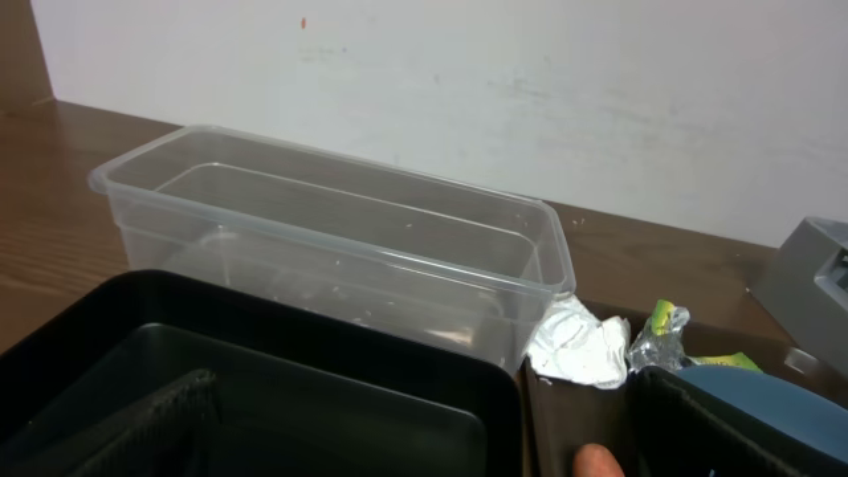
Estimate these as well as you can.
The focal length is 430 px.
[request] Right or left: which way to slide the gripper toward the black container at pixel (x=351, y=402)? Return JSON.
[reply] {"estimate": "left"}
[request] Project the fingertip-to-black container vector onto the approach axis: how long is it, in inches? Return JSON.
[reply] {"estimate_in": 5.2}
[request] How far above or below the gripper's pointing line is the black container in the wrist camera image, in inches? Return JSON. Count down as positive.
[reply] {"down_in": 5.7}
